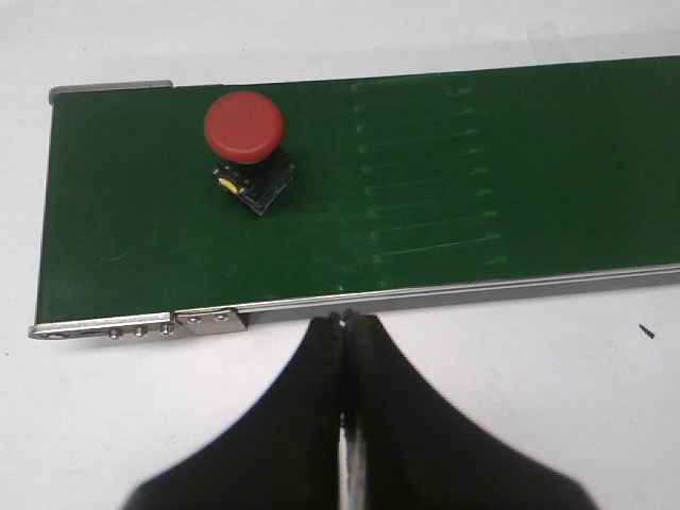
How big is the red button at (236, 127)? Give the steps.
Real size ~ 3.8 cm
Edges: (204, 127), (283, 127)
Apparent size = 283 - 204 = 79 px
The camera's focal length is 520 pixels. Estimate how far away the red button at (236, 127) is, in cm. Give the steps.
Distance from the camera = focal length * real size / apparent size = 520 * 3.8 / 79 = 25.0 cm
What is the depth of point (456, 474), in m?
0.060
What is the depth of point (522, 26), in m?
0.460
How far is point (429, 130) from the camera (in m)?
0.344
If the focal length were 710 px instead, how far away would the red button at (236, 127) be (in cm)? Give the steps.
Distance from the camera = focal length * real size / apparent size = 710 * 3.8 / 79 = 34.2 cm
